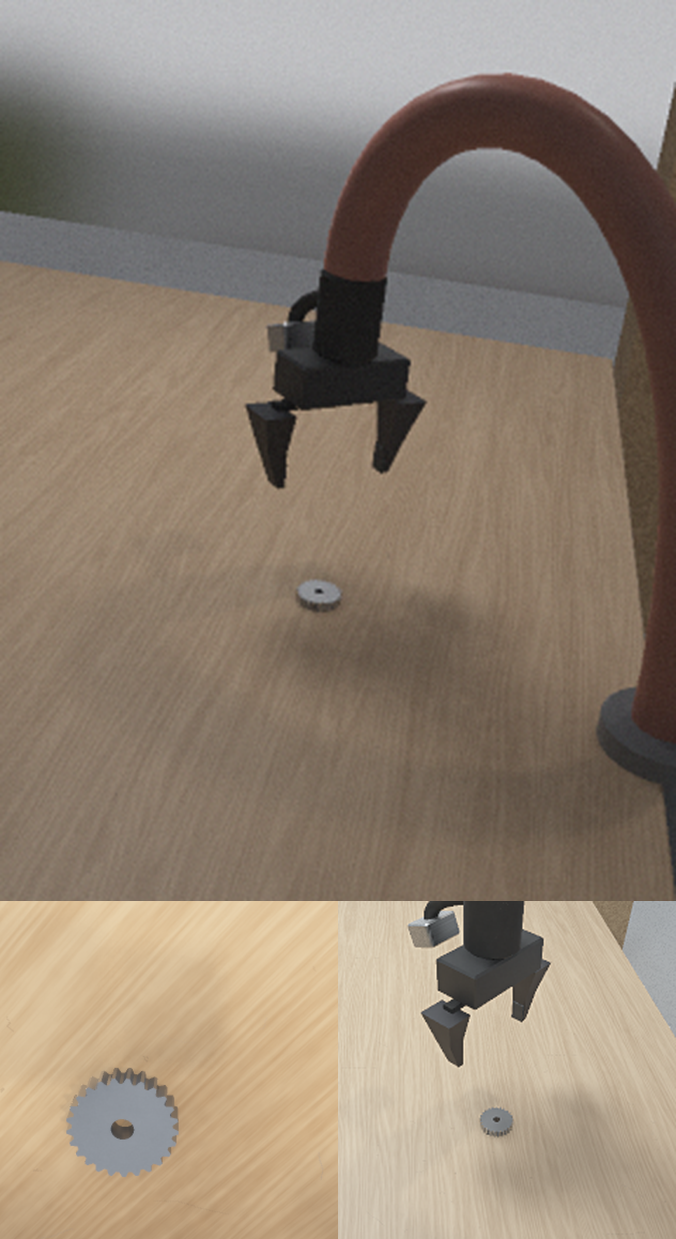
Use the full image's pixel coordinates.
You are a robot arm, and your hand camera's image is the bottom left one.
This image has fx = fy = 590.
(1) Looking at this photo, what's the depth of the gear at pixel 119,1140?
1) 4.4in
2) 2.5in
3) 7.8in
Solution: 3
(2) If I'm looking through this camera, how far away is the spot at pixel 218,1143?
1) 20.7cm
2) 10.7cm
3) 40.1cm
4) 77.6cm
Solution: 1
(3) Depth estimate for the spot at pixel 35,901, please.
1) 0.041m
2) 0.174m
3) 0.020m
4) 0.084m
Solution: 2
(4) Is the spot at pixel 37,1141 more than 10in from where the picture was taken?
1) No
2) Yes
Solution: 1
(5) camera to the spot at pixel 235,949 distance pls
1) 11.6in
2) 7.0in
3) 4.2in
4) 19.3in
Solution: 2
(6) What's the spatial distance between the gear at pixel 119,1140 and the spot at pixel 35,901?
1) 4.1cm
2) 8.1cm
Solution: 2
